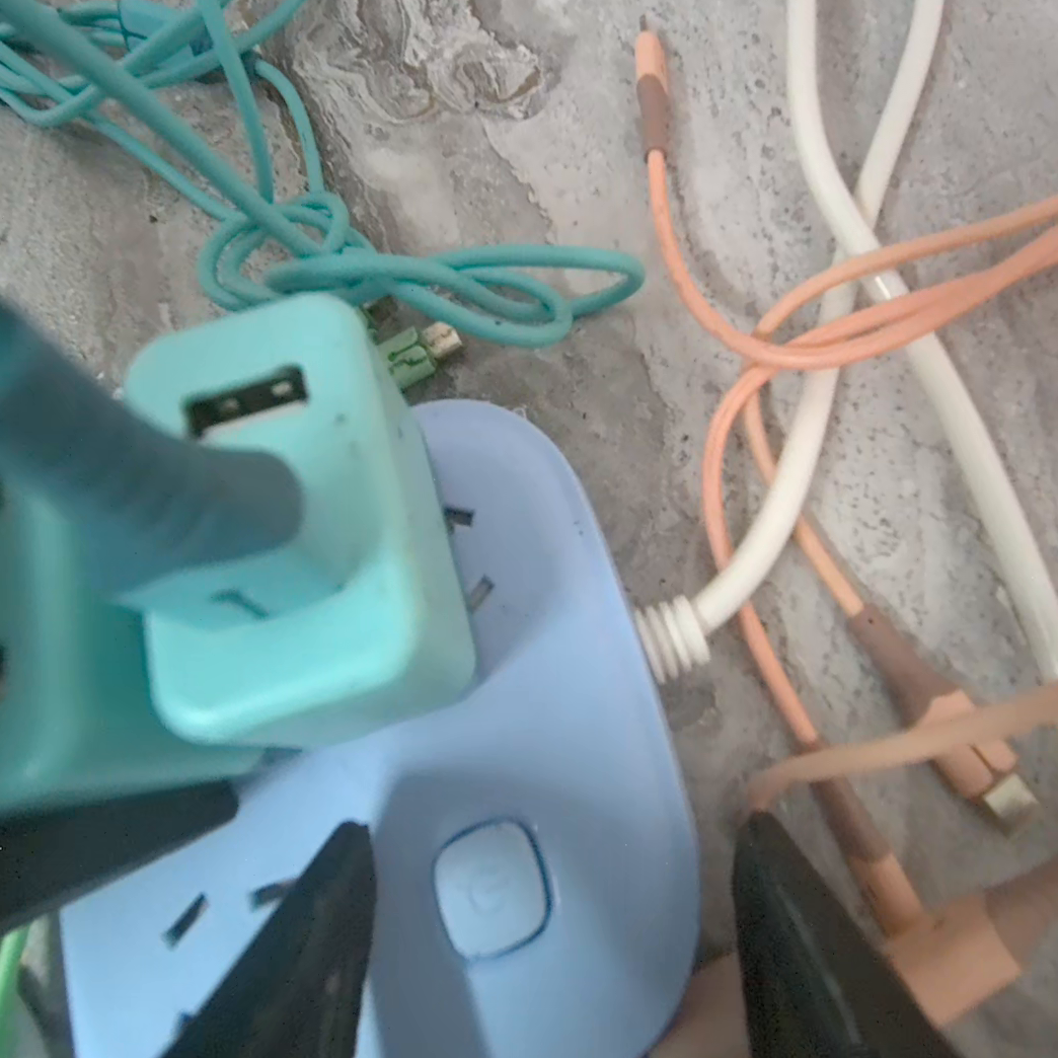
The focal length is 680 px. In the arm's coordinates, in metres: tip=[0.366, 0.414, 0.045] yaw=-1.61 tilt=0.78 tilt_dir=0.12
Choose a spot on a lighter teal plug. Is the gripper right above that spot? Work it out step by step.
Lighter teal plug: pixel (305, 634)
Where the gripper would land: (541, 854)
Error right in the image ≈ -0.014 m
Error up in the image ≈ 0.025 m
Image right, in the arm's axes = (cos(yaw), sin(yaw)) = (cos(-1.61), sin(-1.61)) = (-0.039, -0.999)
Image up, in the arm's axes = (-sin(yaw), cos(yaw)) = (0.999, -0.039)
Move = error right × image right + error up × image up = -0.014 × (-0.039, -0.999) + 0.025 × (0.999, -0.039) = (0.026, 0.013) m
New position = tip + move = (0.366, 0.414) + (0.026, 0.013) = (0.392, 0.427) m
Distance to move = √(0.026² + 0.013²) = 0.029 m
Lined up (within 0.02 m)? 0.029 ≥ 0.02, so no
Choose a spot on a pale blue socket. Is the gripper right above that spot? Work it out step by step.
Pale blue socket: pixel (546, 613)
Where the gripper would land: (541, 854)
Error right in the image ≈ 0.001 m
Error up in the image ≈ 0.032 m
Image right, in the arm's axes = (cos(yaw), sin(yaw)) = (cos(-1.61), sin(-1.61)) = (-0.039, -0.999)
Image up, in the arm's axes = (-sin(yaw), cos(yaw)) = (0.999, -0.039)
Move = error right × image right + error up × image up = 0.001 × (-0.039, -0.999) + 0.032 × (0.999, -0.039) = (0.032, -0.002) m
New position = tip + move = (0.366, 0.414) + (0.032, -0.002) = (0.398, 0.412) m
Distance to move = √(0.032² + (-0.002)²) = 0.032 m
Lined up (within 0.02 m)? 0.032 ≥ 0.02, so no
